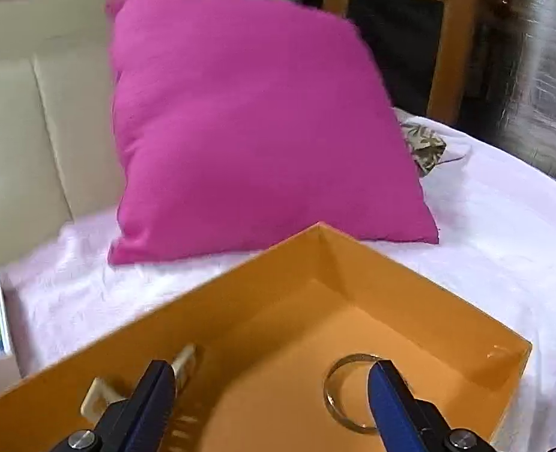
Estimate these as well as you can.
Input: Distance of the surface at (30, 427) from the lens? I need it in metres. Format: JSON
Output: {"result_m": 0.162}
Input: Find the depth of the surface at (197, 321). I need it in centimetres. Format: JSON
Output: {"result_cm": 24.1}
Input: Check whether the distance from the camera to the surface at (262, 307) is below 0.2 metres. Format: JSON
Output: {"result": false}
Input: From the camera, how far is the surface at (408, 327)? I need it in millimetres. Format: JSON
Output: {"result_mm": 268}
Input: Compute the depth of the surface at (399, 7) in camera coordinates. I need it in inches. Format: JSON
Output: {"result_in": 29.2}
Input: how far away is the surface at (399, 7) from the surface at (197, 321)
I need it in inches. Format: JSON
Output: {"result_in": 33.6}
